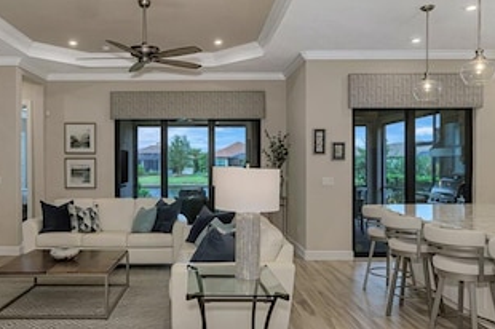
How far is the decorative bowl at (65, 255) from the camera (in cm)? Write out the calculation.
Edges: (49, 252), (80, 252)
True size ≈ 31.5 cm
Size in pixels = 80 - 49 = 31 px
Focal length ≈ 450 px
Distance = focal length * true size / size in pixels = 450 * 31.5 / 31 = 457.3 cm
